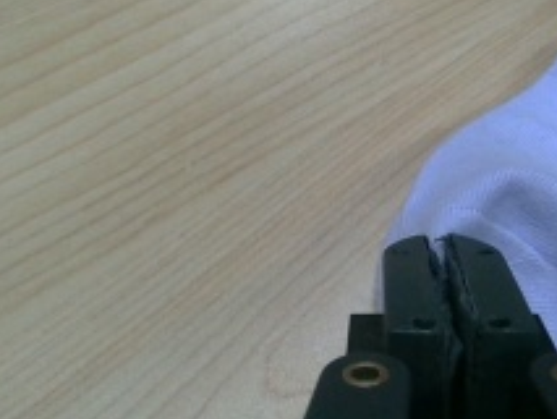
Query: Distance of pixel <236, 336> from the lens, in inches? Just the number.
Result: 5.7
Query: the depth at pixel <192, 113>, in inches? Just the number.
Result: 7.1
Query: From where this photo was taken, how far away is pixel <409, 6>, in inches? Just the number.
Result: 7.7
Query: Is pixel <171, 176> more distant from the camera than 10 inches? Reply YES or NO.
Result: NO
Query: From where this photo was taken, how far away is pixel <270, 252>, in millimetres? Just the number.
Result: 156
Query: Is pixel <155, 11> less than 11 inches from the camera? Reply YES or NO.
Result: YES
